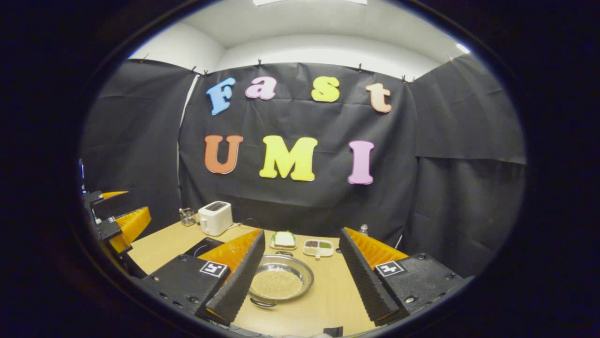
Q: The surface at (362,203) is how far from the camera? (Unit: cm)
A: 92.6 cm
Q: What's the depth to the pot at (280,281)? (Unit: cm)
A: 43.3 cm
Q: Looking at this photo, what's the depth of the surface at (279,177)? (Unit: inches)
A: 38.7 in
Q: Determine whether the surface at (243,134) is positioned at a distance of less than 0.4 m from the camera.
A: No
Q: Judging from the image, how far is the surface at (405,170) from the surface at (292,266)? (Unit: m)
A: 0.940 m
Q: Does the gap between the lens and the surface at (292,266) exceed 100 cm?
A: No
